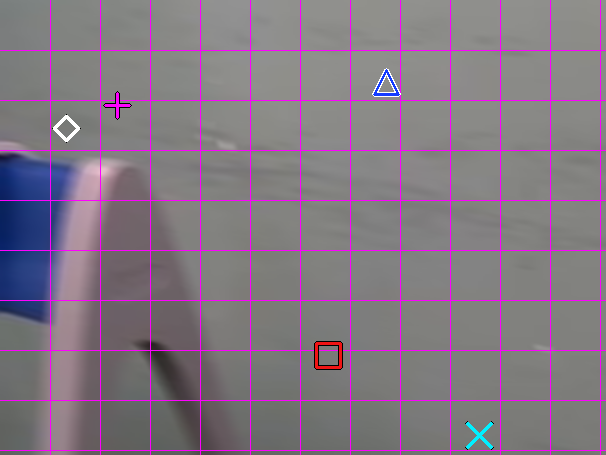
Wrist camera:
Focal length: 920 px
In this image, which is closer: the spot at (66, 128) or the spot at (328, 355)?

The closer one is the spot at (328, 355).

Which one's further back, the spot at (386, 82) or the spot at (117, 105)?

The spot at (117, 105) is the more distant one.

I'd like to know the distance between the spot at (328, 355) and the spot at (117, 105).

It comes to 31.8 cm.

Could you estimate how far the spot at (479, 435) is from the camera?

I'd estimate 76.3 cm.

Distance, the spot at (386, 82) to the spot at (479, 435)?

Best guess: 30.6 cm.

